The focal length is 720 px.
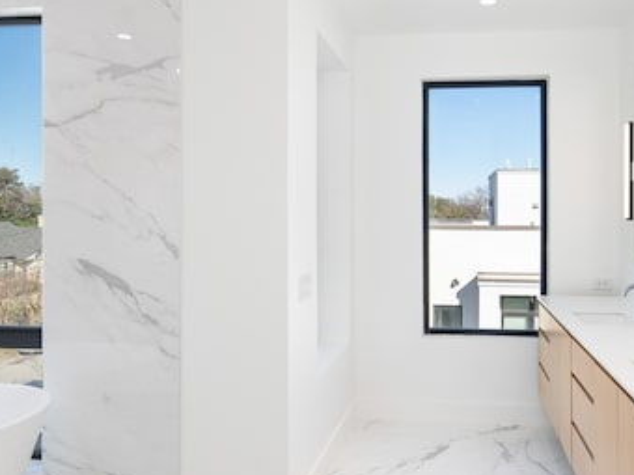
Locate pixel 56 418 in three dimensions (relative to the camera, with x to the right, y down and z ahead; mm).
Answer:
(-1131, 790, 3154)

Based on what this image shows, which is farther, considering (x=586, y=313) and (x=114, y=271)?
(x=586, y=313)

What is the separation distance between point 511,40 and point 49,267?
320 centimetres

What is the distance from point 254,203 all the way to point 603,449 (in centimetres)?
165

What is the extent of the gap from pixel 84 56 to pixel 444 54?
249 centimetres

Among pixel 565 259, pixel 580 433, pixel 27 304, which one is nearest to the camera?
pixel 580 433

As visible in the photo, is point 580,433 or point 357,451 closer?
point 580,433

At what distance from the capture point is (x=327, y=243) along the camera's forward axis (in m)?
4.71

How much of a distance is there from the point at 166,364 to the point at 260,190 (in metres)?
0.84

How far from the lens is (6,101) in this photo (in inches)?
145

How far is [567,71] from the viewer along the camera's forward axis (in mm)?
4639

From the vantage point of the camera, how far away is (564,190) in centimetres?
464

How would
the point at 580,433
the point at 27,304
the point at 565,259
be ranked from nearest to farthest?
1. the point at 580,433
2. the point at 27,304
3. the point at 565,259

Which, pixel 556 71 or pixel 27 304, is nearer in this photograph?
pixel 27 304

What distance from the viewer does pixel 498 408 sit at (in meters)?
4.69

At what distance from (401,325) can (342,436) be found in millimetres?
918

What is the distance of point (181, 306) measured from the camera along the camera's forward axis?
3.08 m

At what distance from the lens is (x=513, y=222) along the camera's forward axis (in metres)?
4.87

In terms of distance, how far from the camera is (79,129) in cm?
316

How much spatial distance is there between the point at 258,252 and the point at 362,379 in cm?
213

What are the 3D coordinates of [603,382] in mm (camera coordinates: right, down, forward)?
(1042, 529, 2565)

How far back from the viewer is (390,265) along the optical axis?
16.0ft

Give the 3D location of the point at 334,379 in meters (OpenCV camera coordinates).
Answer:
(0.10, 0.83, 4.16)
